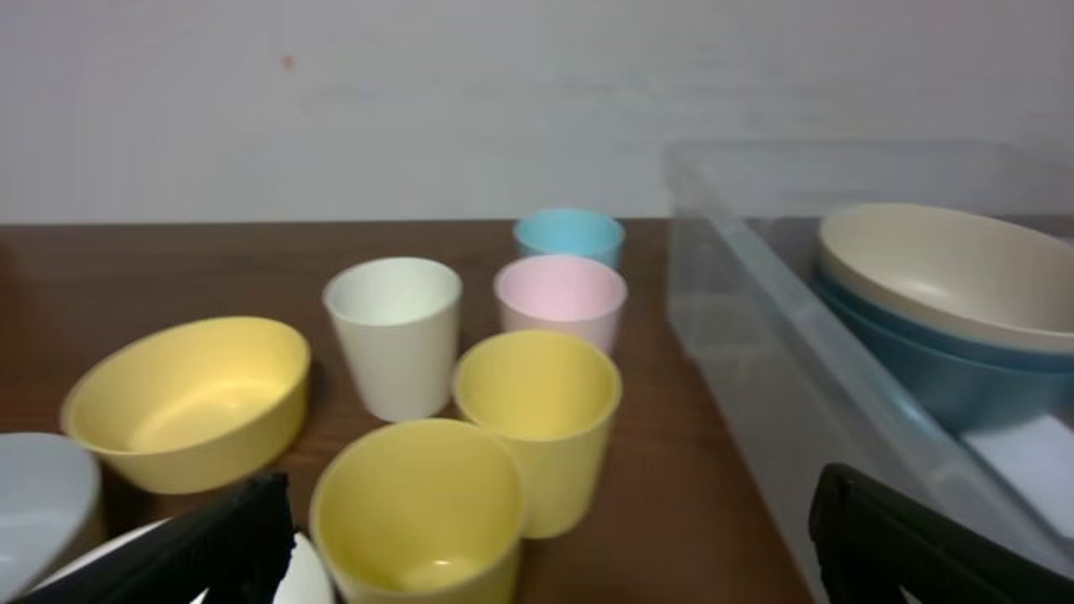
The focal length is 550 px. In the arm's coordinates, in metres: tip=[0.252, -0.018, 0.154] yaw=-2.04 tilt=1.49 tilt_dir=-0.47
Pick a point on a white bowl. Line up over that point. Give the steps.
White bowl: at (51, 475)
Where the gripper would land: below the picture
Error right in the picture ≈ -0.239 m
Error up in the picture ≈ 0.122 m
Picture right, in the arm's axes = (cos(yaw), sin(yaw)) = (cos(-2.04), sin(-2.04)) = (-0.452, -0.892)
Picture up, in the arm's axes = (-sin(yaw), cos(yaw)) = (0.892, -0.452)
Move = error right * picture right + error up * picture up = -0.239 * (-0.452, -0.892) + 0.122 * (0.892, -0.452) = (0.217, 0.158) m
Goal = tip + move = (0.252, -0.018) + (0.217, 0.158) = (0.469, 0.140) m
Length of the move = sqrt(0.217^2 + 0.158^2) = 0.268 m
Lined up already (within 0.02 m)? 0.268 >= 0.02, so no
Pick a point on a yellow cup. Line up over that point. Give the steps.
Yellow cup: at (539, 385)
Where the gripper would land: below the picture
Error right in the picture ≈ 0.004 m
Error up in the picture ≈ 0.166 m
Picture right, in the arm's axes = (cos(yaw), sin(yaw)) = (cos(-2.04), sin(-2.04)) = (-0.452, -0.892)
Picture up, in the arm's axes = (-sin(yaw), cos(yaw)) = (0.892, -0.452)
Move = error right * picture right + error up * picture up = 0.004 * (-0.452, -0.892) + 0.166 * (0.892, -0.452) = (0.146, -0.079) m
Goal = tip + move = (0.252, -0.018) + (0.146, -0.079) = (0.398, -0.097) m
Length of the move = sqrt(0.146^2 + (-0.079)^2) = 0.166 m
Lined up already (within 0.02 m)? 0.166 >= 0.02, so no
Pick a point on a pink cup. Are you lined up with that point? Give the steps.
Pink cup: at (561, 292)
Where the gripper would land: below the picture
Error right in the picture ≈ 0.017 m
Error up in the picture ≈ 0.247 m
Picture right, in the arm's axes = (cos(yaw), sin(yaw)) = (cos(-2.04), sin(-2.04)) = (-0.452, -0.892)
Picture up, in the arm's axes = (-sin(yaw), cos(yaw)) = (0.892, -0.452)
Move = error right * picture right + error up * picture up = 0.017 * (-0.452, -0.892) + 0.247 * (0.892, -0.452) = (0.213, -0.127) m
Goal = tip + move = (0.252, -0.018) + (0.213, -0.127) = (0.465, -0.145) m
Length of the move = sqrt(0.213^2 + (-0.127)^2) = 0.248 m
Lined up (within 0.02 m)? 0.248 >= 0.02, so no
